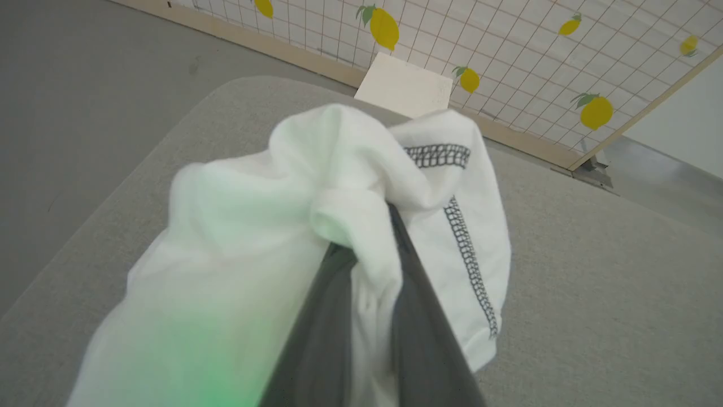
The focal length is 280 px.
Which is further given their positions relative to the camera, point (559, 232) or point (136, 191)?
point (559, 232)

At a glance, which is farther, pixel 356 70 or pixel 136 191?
pixel 356 70

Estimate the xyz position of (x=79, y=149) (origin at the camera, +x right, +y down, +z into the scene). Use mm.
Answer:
(-665, -104, 633)

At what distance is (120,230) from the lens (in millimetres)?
207

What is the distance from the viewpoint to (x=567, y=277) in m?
0.237

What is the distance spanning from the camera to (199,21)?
86.2 cm

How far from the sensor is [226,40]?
2.946 feet

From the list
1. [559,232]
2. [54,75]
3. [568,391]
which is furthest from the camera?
[54,75]

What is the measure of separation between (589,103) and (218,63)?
3.426ft

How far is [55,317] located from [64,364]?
32 millimetres

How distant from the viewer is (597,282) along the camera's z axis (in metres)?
0.240

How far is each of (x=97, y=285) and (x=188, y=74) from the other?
0.809 m

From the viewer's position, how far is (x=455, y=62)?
0.720 meters

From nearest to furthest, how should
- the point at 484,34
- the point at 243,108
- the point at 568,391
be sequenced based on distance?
the point at 568,391
the point at 243,108
the point at 484,34

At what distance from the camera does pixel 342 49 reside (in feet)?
2.591

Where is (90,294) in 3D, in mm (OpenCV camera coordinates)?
(-183, 69, 181)

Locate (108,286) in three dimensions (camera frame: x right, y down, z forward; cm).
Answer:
(-17.4, 6.5, 18.5)

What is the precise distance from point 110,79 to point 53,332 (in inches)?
34.25

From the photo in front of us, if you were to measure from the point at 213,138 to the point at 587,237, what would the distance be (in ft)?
1.259

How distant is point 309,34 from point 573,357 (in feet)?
2.871

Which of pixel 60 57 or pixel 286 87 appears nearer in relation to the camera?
pixel 286 87

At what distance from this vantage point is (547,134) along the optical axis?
796mm

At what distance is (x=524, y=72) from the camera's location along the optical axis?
0.684 metres
